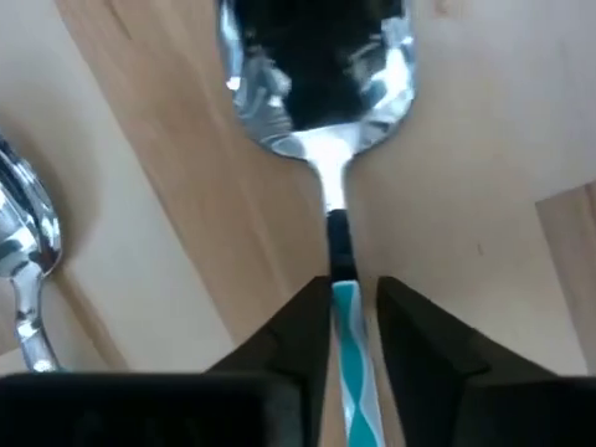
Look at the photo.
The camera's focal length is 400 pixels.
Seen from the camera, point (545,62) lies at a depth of 0.082 metres.
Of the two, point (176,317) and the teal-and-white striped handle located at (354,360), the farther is point (176,317).
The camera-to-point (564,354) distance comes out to 0.099 metres.
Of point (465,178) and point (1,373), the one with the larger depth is point (1,373).
